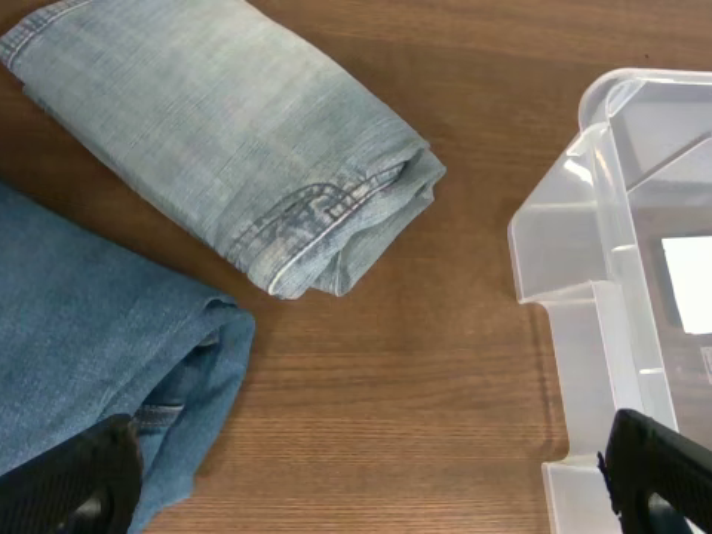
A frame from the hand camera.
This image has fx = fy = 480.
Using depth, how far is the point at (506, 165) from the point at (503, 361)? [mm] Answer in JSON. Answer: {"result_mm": 145}
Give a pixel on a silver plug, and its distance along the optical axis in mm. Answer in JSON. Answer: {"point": null, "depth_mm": null}
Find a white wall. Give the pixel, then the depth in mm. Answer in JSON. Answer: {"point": null, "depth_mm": null}
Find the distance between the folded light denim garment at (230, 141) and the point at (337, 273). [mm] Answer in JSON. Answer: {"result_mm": 102}
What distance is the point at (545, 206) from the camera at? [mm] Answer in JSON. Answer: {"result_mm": 279}
